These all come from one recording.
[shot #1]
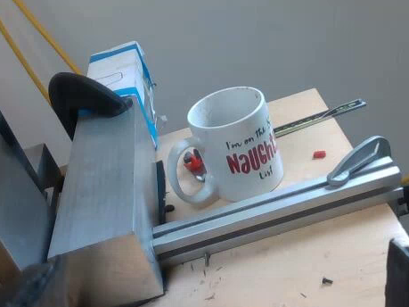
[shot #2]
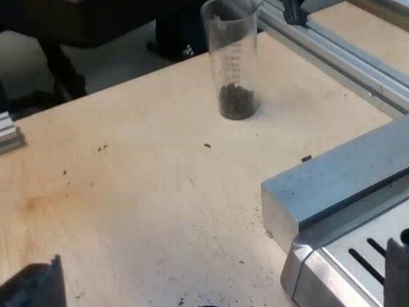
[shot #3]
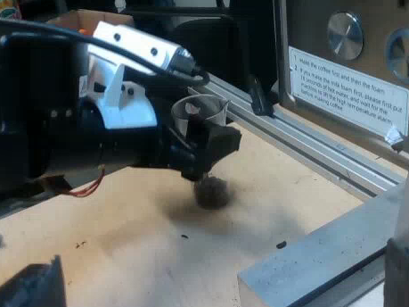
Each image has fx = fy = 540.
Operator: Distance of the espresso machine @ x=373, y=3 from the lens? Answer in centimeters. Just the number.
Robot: 19.9
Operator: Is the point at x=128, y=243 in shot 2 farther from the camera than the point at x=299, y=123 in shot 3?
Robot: Nope.
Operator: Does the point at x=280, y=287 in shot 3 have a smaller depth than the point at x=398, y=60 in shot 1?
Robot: Yep.
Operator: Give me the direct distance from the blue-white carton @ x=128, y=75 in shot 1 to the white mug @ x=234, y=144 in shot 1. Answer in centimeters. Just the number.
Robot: 28.2
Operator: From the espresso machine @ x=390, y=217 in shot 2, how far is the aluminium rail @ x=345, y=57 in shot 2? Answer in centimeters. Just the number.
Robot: 26.0
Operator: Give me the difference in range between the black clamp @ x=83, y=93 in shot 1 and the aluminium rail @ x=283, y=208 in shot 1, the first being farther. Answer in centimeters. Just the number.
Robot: 16.3
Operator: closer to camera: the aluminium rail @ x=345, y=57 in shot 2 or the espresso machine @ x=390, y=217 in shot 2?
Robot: espresso machine
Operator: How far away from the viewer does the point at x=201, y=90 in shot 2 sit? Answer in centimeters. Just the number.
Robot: 61.1
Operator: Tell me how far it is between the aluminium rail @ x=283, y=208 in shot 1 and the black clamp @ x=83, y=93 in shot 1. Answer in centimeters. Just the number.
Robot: 30.0
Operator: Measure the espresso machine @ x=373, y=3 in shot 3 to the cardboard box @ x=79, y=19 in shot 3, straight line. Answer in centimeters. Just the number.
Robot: 104.6
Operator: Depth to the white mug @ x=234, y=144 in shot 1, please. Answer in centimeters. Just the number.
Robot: 52.9
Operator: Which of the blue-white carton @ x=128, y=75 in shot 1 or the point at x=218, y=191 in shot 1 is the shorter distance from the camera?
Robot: point at x=218, y=191 in shot 1
